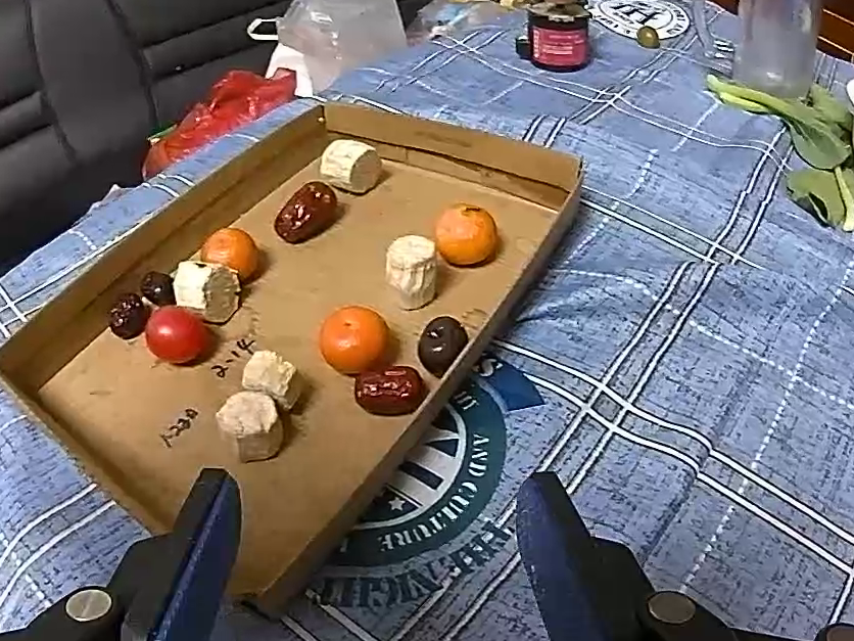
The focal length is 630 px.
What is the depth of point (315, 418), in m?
0.290
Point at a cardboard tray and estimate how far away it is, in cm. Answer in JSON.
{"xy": [137, 418], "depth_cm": 29.9}
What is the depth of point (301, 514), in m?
0.256
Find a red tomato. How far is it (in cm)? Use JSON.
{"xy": [177, 335], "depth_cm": 30.8}
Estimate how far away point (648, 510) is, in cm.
23.4
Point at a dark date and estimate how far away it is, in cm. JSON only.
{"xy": [307, 216], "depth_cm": 37.2}
